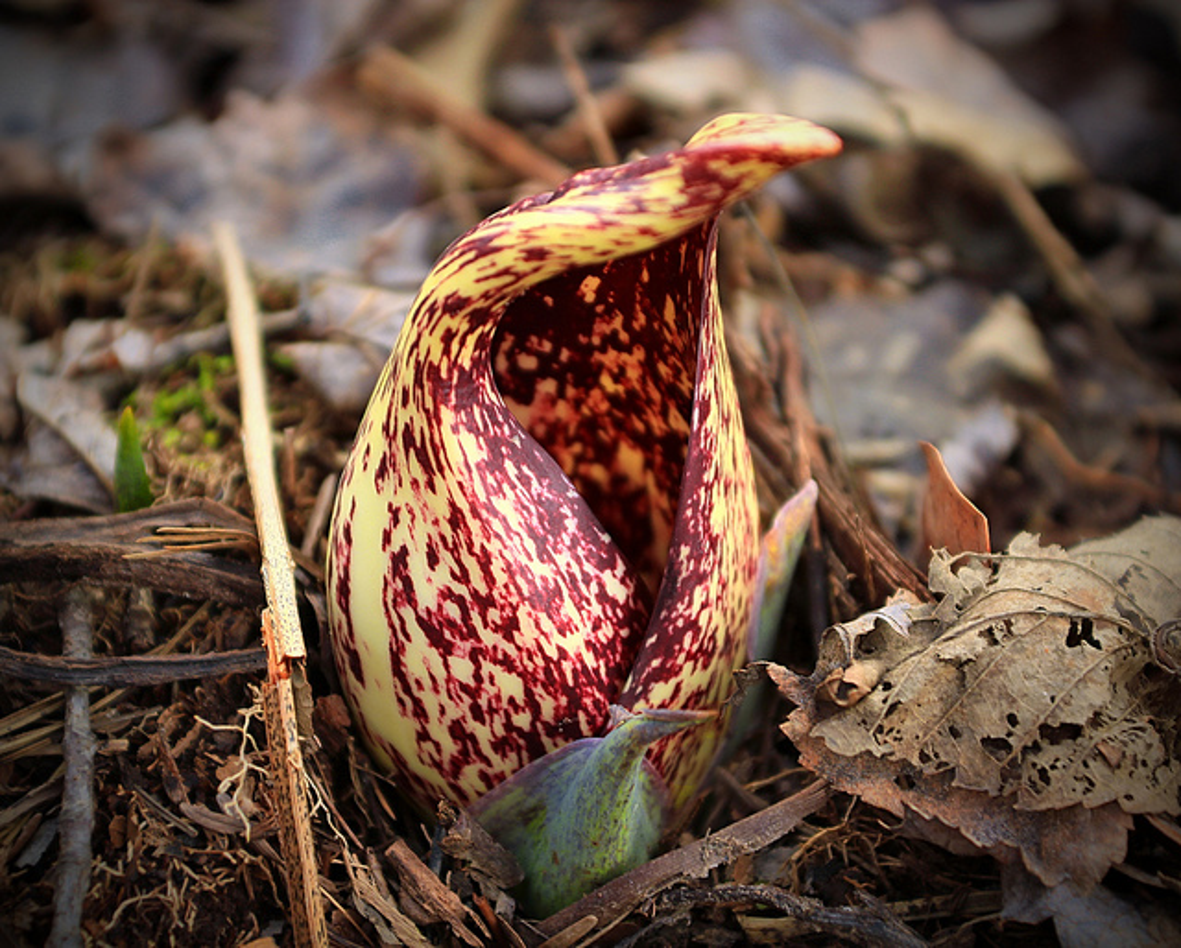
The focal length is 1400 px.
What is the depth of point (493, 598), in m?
0.201
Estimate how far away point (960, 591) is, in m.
0.216
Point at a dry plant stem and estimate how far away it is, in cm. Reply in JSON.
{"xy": [689, 864], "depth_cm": 20.9}
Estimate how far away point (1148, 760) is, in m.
0.201
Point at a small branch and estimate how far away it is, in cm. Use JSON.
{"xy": [275, 611], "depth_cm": 20.9}
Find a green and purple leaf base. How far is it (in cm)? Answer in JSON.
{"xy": [584, 810], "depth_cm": 20.3}
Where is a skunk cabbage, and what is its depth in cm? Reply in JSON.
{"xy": [560, 485], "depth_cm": 21.4}
